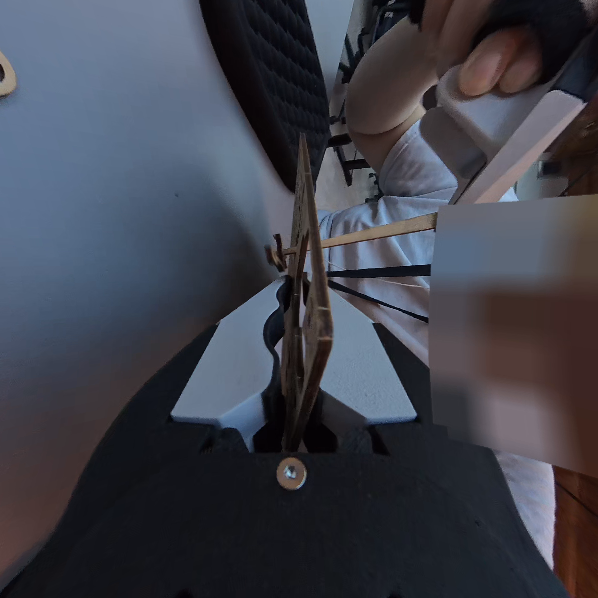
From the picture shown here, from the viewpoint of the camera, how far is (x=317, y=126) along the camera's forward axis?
0.881ft

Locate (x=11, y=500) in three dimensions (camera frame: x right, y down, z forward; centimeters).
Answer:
(-11.5, 8.1, 10.1)

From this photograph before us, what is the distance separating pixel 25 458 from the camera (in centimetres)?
10.3

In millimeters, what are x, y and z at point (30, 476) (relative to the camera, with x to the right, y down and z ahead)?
(-113, 75, 105)

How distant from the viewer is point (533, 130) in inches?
4.27

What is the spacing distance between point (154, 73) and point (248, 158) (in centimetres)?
8.1

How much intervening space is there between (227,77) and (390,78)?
0.202 m

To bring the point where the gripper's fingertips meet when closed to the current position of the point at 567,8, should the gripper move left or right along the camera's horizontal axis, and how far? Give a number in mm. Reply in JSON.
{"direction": "right", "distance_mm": 109}

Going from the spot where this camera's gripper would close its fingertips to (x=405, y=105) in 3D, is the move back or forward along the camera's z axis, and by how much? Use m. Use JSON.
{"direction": "forward", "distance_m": 0.150}

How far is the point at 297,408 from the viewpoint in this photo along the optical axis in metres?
0.080

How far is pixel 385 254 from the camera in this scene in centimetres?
36.0

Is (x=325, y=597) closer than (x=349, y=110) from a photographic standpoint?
Yes

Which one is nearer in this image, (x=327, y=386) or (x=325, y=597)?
(x=325, y=597)

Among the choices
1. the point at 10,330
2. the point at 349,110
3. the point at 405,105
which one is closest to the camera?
the point at 10,330

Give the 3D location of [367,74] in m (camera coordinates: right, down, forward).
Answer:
(0.080, -0.260, 0.292)

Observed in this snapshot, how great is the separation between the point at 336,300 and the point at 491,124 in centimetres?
11.3

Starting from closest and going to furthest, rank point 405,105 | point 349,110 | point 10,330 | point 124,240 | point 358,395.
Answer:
point 358,395
point 10,330
point 124,240
point 405,105
point 349,110

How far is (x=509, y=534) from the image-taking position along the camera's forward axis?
0.149 ft

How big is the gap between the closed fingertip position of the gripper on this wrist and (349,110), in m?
0.332

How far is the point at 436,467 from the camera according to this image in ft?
0.179

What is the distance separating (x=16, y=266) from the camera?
0.308 ft

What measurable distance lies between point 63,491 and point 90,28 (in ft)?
0.668

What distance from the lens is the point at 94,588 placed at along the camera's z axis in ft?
0.124

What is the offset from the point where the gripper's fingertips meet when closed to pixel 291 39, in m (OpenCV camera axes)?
(-0.006, -0.195, 0.050)

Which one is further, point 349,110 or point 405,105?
point 349,110

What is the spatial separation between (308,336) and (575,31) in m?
0.169

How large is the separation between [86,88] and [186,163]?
5.2 cm
